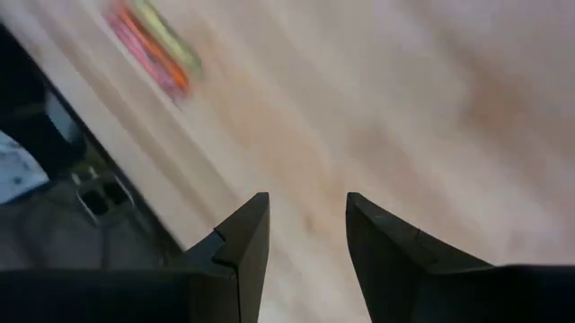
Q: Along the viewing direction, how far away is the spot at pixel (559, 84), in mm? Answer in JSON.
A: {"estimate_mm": 112}
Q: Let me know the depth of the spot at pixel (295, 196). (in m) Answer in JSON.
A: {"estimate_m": 0.210}
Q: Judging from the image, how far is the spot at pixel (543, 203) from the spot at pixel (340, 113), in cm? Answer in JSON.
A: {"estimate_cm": 10.3}
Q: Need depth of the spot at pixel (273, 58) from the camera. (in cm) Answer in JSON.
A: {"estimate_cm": 17.6}
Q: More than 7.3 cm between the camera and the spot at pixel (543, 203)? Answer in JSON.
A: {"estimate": true}
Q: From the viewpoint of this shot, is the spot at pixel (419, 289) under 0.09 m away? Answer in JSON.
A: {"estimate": true}
